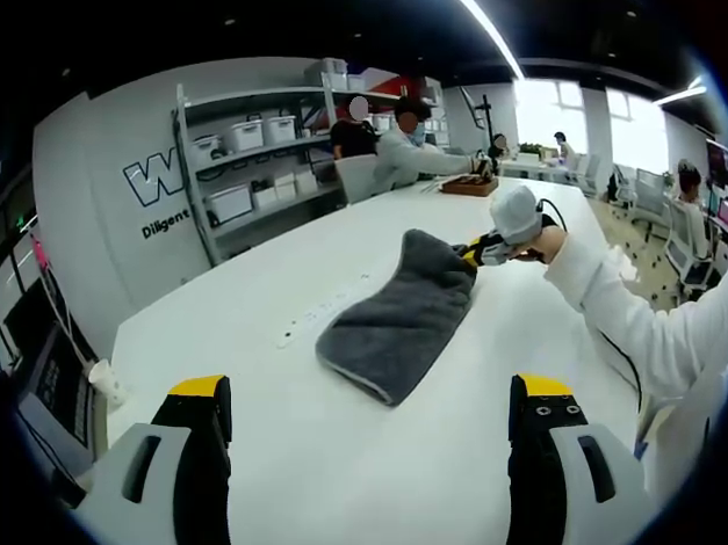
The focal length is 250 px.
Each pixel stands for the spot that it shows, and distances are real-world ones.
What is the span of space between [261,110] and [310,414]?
9.806 feet

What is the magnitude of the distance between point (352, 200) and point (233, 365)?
61.02 inches

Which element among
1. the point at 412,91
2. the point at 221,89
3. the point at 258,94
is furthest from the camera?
the point at 412,91

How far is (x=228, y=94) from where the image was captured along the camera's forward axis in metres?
1.376

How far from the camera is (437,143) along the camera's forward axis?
4.261 meters

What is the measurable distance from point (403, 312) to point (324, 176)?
2964mm

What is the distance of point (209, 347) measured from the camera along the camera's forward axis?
1.379 feet

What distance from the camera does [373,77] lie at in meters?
3.298

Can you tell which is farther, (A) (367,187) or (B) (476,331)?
(A) (367,187)

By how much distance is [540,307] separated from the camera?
1.189 ft

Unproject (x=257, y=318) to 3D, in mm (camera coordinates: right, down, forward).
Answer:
(-233, 100, 492)

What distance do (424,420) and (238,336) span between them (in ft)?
1.261

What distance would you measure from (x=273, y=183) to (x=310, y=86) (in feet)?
4.407

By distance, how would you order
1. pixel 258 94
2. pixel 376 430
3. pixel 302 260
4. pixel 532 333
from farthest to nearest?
pixel 258 94 > pixel 302 260 > pixel 532 333 > pixel 376 430

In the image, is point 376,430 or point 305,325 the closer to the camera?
point 376,430

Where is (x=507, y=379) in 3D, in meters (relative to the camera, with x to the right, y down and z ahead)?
(0.192, 0.144, 0.264)

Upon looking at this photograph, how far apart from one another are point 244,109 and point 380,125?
1.747 meters

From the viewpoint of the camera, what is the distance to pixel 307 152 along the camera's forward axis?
9.002 ft

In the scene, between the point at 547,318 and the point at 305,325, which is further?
the point at 305,325

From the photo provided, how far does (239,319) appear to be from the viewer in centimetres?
49.9

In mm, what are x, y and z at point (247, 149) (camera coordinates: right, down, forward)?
(-963, -1020, 1680)

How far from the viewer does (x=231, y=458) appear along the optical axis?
0.698 ft

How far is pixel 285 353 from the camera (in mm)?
388
